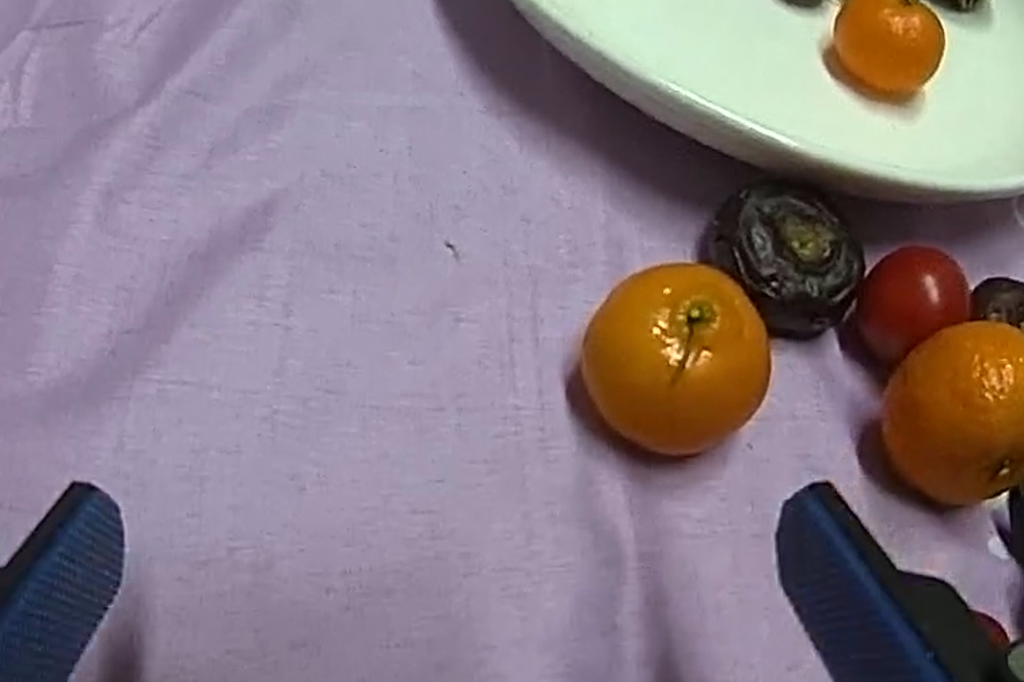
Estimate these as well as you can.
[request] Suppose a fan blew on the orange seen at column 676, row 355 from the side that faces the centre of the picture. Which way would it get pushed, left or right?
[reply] right
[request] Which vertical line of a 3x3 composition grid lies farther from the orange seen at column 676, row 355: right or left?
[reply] left
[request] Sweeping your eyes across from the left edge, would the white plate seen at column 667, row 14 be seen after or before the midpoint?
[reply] after
